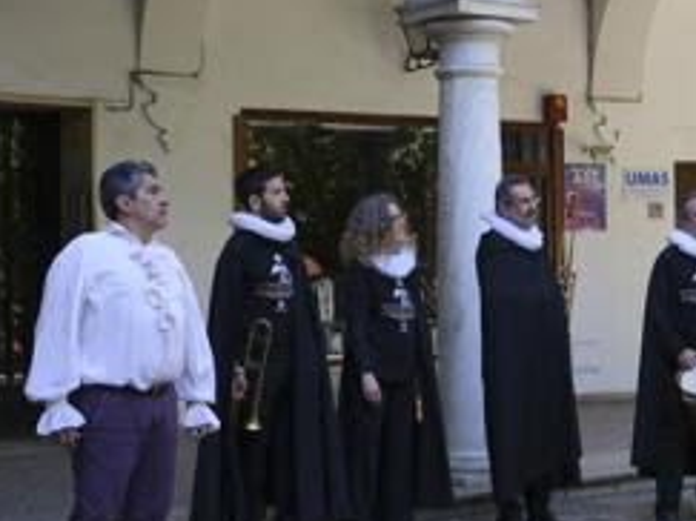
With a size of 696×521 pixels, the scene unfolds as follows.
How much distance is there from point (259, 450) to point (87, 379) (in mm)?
1852

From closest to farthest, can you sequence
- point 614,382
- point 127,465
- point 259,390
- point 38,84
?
point 127,465 < point 259,390 < point 38,84 < point 614,382

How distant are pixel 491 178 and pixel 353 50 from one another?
4129mm

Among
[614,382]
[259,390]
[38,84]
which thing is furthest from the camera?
[614,382]

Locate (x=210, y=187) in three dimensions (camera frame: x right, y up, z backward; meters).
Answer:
(-0.99, 0.53, -11.35)

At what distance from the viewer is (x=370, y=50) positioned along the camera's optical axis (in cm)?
1196

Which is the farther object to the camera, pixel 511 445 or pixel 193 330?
pixel 511 445

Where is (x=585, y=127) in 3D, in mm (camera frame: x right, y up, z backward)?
(2038, 1147, -12972)

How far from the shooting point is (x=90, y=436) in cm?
488

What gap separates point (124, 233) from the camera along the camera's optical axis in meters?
4.99

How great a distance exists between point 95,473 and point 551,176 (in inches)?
331

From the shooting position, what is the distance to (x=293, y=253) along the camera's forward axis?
6.62 meters

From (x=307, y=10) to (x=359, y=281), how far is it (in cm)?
541

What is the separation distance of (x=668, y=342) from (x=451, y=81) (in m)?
1.98

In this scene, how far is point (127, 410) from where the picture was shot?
4885 millimetres

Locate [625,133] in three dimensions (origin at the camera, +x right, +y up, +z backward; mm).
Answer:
(2419, 1116, -13138)

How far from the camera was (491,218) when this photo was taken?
22.8ft

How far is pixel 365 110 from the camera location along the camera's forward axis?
469 inches

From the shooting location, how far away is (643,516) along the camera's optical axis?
24.5 ft

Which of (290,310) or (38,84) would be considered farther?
(38,84)

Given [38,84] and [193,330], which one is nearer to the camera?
[193,330]

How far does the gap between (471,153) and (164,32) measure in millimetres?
3791

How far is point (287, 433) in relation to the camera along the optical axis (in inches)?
259
